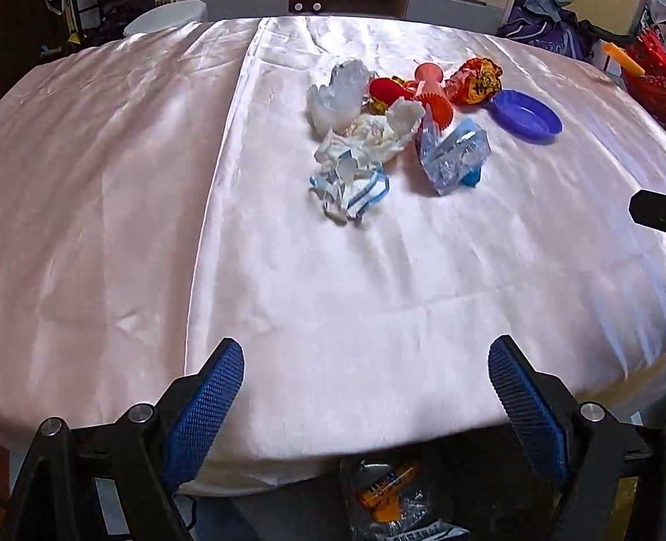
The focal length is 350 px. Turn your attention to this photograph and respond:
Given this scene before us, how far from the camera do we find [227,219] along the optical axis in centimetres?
19.8

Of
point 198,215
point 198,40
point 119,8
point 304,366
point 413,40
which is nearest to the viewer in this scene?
point 304,366

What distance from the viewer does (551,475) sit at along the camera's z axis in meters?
0.059

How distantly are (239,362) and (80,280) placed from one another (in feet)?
0.434

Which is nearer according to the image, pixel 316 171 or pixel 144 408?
pixel 144 408

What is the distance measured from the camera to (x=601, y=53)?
107.4 centimetres

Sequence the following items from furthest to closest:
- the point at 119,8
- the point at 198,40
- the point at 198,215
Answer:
the point at 119,8 > the point at 198,40 > the point at 198,215

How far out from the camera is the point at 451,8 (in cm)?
113.9

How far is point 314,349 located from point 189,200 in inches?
4.84

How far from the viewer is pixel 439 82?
288 millimetres

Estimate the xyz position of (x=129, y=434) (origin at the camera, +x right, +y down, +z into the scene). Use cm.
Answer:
(-4.9, 3.9, 6.7)

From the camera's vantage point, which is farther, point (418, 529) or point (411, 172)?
point (418, 529)

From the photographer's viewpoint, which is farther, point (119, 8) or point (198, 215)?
point (119, 8)

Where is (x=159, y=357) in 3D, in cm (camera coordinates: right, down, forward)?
(-8.5, 4.3, 15.4)

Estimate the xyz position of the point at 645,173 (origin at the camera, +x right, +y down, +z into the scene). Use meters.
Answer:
(0.348, -0.104, 0.265)

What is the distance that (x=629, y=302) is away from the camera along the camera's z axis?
17.8 centimetres

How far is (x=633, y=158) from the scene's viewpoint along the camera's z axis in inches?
10.94

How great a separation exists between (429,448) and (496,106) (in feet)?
0.961

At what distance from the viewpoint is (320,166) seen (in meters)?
0.223

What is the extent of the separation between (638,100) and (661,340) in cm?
52.4

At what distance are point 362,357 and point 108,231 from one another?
0.569 feet

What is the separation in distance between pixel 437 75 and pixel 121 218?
0.291m

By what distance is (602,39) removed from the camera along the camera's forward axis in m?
1.031
